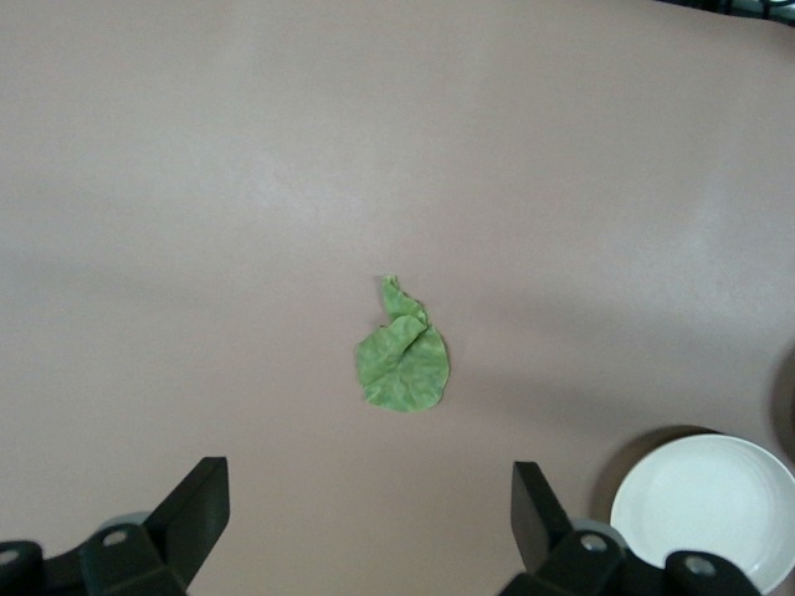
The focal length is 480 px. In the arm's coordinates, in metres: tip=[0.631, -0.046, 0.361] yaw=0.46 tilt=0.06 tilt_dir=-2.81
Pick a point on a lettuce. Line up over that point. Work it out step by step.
Lettuce: pixel (403, 355)
Where the gripper would land: (412, 336)
Offset right in the picture: about -0.011 m
Offset up in the picture: about -0.024 m
Picture right, in the arm's axes = (cos(yaw), sin(yaw)) = (cos(0.46), sin(0.46)) = (0.896, 0.444)
Picture up, in the arm's axes = (-sin(yaw), cos(yaw)) = (-0.444, 0.896)
Move = offset right * picture right + offset up * picture up = -0.011 * (0.896, 0.444) + (-0.024) * (-0.444, 0.896) = (0.001, -0.026) m
New position = tip + move = (0.631, -0.046) + (0.001, -0.026) = (0.632, -0.072) m
Distance to move = sqrt(0.001^2 + (-0.026)^2) = 0.026 m
Lined up already (within 0.02 m)? 0.026 >= 0.02, so no
